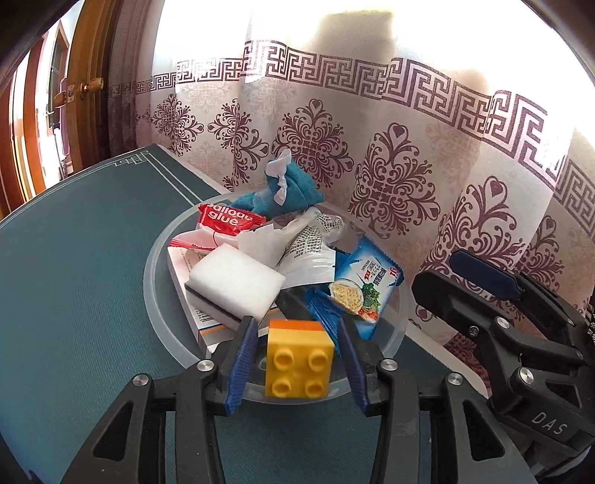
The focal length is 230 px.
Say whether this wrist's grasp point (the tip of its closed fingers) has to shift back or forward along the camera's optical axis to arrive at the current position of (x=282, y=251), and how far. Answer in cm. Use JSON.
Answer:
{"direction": "forward", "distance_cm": 4.4}

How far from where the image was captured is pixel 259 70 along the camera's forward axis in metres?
0.19

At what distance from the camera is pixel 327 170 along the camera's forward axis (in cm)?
30.8

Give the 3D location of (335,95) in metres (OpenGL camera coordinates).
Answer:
(0.046, 0.214, -0.235)

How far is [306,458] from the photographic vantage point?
108mm

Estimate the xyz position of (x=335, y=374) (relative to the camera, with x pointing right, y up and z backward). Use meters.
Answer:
(0.022, -0.067, -0.123)

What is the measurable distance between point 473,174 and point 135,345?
0.29 metres

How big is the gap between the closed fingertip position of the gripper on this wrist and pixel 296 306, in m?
0.03

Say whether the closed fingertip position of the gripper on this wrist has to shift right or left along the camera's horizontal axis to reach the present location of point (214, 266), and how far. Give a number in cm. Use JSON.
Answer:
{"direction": "left", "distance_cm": 5.2}

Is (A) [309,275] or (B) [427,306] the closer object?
(B) [427,306]

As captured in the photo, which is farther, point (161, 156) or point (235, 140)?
point (161, 156)

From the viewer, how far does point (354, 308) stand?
0.15m

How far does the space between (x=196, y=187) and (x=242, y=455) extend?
1.081 ft

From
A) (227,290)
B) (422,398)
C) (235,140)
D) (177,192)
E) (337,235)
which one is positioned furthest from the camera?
(177,192)

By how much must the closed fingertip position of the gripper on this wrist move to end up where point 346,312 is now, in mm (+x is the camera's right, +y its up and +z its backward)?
(32, 1, -19)

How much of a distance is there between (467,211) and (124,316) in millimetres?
290

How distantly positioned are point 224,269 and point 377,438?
0.527 feet

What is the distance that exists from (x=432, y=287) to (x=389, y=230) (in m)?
0.17

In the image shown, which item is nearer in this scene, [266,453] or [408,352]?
[266,453]

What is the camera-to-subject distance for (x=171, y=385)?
0.221 ft

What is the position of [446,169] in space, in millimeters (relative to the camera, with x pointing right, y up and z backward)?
(150, 94, -184)

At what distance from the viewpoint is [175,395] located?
6.3cm

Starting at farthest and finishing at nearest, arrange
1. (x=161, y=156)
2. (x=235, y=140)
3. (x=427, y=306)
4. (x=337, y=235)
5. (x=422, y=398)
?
(x=161, y=156) > (x=235, y=140) > (x=337, y=235) > (x=427, y=306) > (x=422, y=398)

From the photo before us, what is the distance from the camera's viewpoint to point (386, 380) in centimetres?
7.0

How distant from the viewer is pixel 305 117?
0.900 ft

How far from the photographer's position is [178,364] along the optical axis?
0.14 meters

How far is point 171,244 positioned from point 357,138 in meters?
0.24
